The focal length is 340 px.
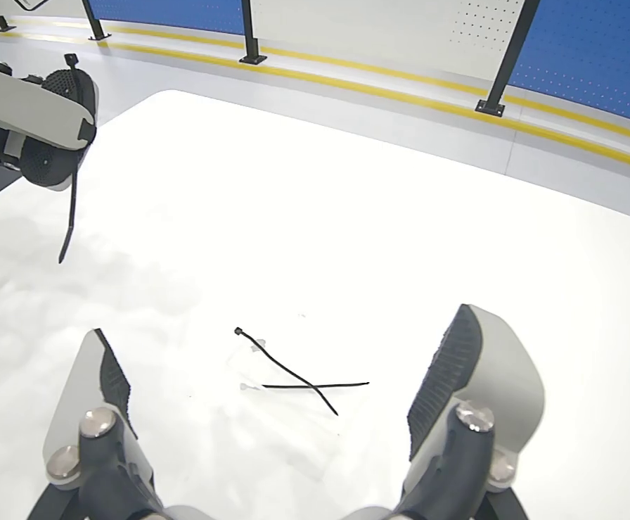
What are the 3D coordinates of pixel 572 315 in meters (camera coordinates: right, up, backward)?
(0.234, -0.051, -0.317)

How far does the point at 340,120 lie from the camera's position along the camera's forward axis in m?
1.704

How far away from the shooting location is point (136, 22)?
2.011 meters

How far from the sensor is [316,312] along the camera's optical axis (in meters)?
0.305

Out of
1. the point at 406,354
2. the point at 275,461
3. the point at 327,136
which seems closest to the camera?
the point at 275,461

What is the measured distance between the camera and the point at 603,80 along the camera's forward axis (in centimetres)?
143.0

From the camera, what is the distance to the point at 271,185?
42.2 centimetres

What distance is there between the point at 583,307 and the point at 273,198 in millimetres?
331

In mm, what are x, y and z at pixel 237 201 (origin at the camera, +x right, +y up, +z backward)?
(-92, 65, -400)

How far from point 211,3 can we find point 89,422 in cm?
231.1

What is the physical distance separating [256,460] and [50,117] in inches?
8.99

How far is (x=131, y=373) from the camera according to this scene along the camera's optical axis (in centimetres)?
25.8

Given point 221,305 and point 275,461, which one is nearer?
point 275,461

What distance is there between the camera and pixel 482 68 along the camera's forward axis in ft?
5.417

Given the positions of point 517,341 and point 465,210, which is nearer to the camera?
point 517,341

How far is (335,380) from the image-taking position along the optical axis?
0.264 m

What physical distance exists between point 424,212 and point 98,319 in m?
0.350
